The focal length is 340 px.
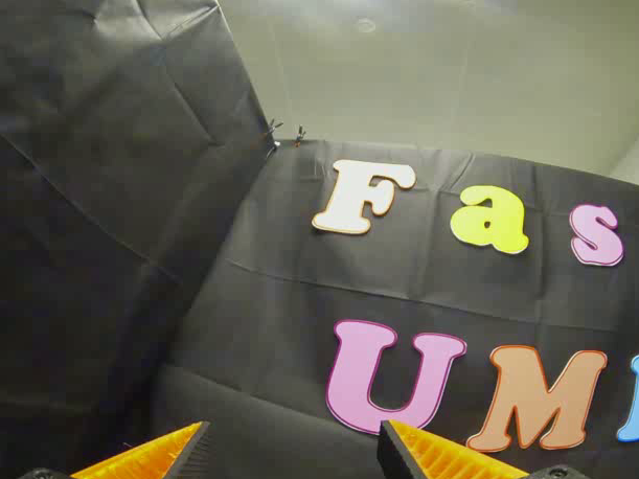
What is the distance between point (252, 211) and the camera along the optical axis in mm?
944

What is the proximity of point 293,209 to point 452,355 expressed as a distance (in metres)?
0.589

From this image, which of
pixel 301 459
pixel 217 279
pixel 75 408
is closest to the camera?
pixel 75 408

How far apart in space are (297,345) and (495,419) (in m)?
0.470

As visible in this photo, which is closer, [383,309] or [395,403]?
[395,403]

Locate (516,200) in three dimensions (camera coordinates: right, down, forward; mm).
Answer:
(535, -129, 785)

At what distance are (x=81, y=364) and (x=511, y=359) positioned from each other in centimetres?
84.3

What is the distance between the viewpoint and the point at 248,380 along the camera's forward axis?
65.4 centimetres

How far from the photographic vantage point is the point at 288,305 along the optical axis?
29.52 inches

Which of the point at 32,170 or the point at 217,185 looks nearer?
the point at 32,170

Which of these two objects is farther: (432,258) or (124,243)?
(432,258)

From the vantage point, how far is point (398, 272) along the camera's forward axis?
74.4 cm

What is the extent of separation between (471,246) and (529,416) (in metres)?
0.470

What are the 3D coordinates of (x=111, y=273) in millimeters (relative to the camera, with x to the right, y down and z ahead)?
(-373, 64, 508)

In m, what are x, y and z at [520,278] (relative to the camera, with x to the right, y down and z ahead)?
(0.474, 0.095, 0.673)

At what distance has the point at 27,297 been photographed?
33.0cm

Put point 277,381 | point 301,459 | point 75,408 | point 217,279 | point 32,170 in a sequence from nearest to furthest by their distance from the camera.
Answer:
point 32,170 < point 75,408 < point 301,459 < point 277,381 < point 217,279

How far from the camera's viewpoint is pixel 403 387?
59.3 cm

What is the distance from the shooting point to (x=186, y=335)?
0.741 metres

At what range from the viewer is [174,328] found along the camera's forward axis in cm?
71.1

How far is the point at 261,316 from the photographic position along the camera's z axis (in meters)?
0.745

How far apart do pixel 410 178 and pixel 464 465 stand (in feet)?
2.901

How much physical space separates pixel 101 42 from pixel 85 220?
350mm
